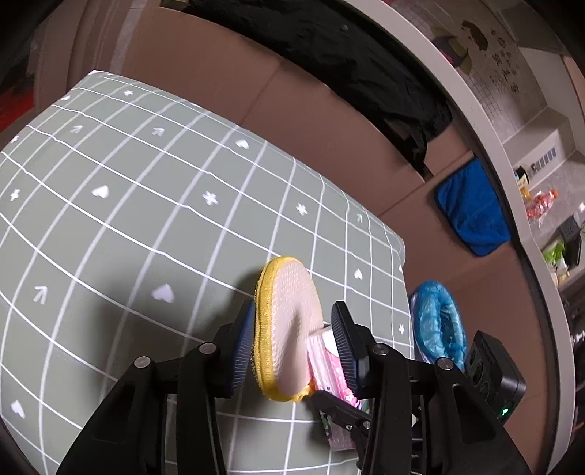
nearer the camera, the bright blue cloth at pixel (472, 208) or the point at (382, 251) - The point at (382, 251)
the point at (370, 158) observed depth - 48.3 cm
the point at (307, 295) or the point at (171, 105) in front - The point at (307, 295)
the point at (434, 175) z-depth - 45.9 cm
